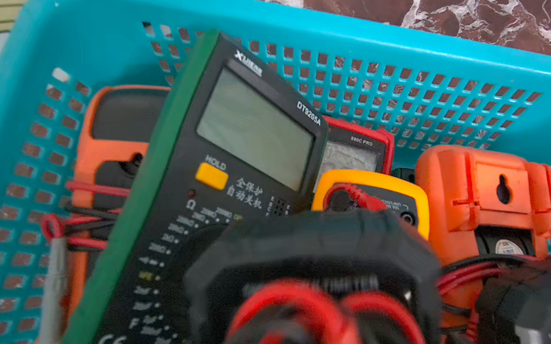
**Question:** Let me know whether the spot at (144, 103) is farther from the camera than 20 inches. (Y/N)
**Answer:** N

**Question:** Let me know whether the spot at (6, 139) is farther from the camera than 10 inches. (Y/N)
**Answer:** N

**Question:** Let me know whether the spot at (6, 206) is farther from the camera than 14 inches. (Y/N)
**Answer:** N

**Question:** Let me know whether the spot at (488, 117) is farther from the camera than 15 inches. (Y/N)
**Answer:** N

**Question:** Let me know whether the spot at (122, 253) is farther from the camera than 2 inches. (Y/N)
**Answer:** Y

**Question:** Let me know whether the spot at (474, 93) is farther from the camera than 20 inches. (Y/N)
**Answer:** N

